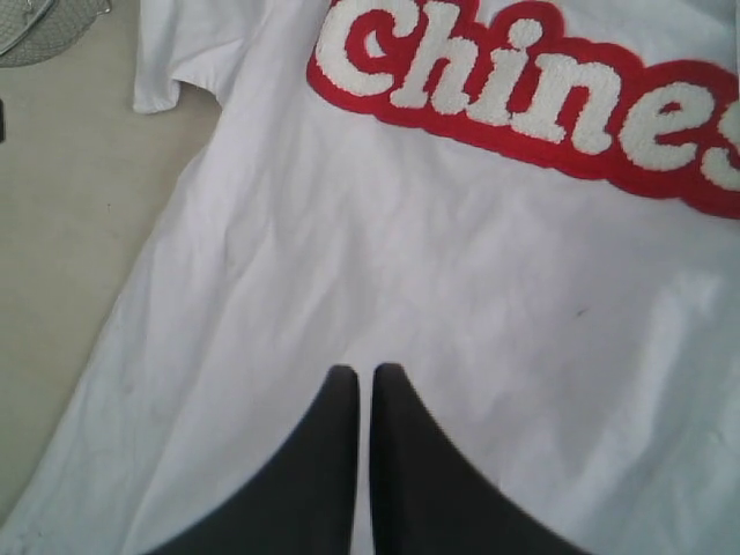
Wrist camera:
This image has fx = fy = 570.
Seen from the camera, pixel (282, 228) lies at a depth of 34 centimetres.
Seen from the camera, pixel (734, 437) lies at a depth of 22 centimetres.
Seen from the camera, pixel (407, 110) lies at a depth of 33 centimetres.
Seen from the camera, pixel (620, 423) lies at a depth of 24 centimetres.
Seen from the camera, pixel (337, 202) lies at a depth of 33 centimetres.
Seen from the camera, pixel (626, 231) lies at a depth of 27 centimetres.
